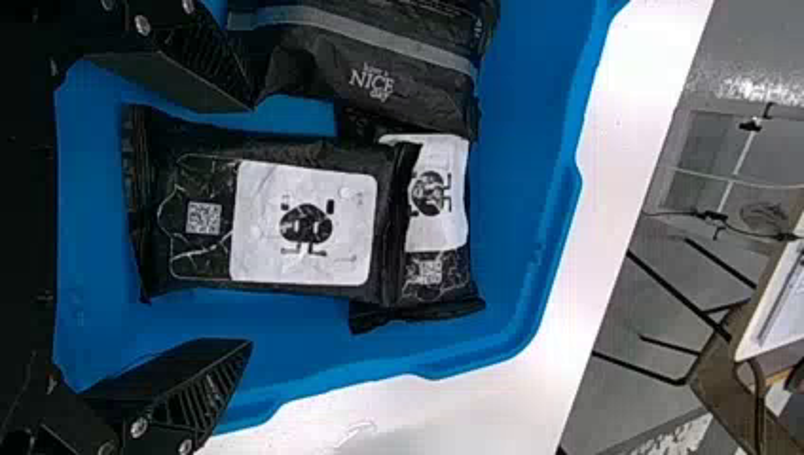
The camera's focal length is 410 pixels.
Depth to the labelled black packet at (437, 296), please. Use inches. 9.4
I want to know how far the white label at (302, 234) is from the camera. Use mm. 197
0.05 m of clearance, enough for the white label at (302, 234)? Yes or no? no
